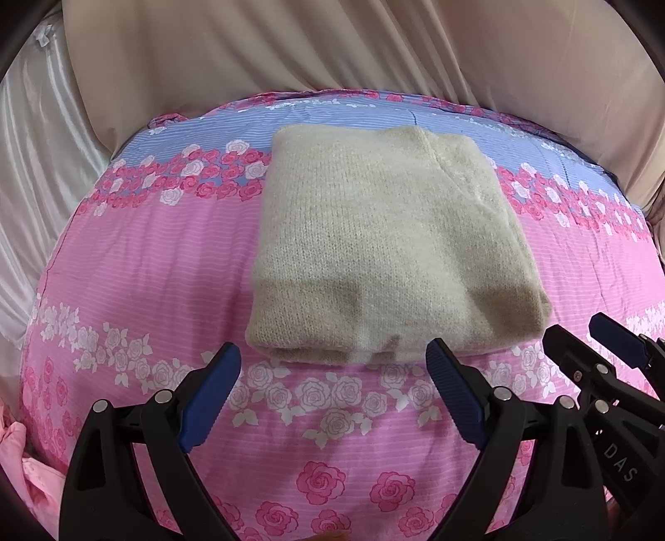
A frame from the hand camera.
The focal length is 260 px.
what's the real distance pixel (179, 141) to pixel (232, 283)
The 3D distance between pixel (179, 141) and pixel (232, 283) comes to 33.1 centimetres.
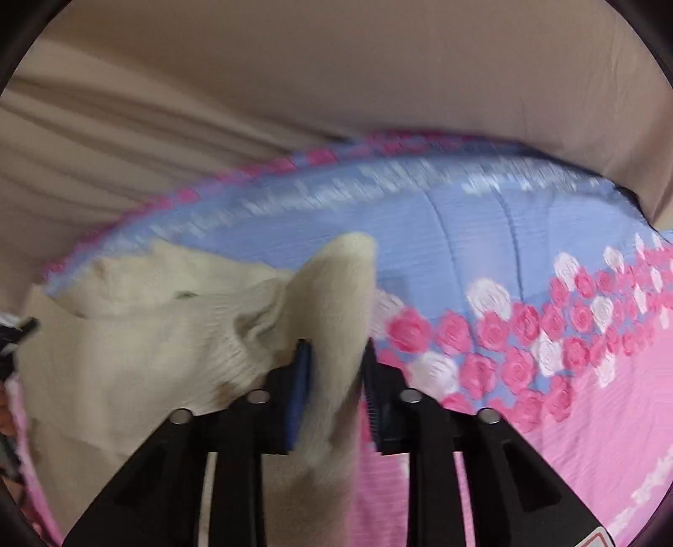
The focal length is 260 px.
what's the real distance pixel (402, 76) to pixel (271, 103)
The 3D distance between pixel (402, 76) and pixel (271, 103) comes to 12.1 centimetres.
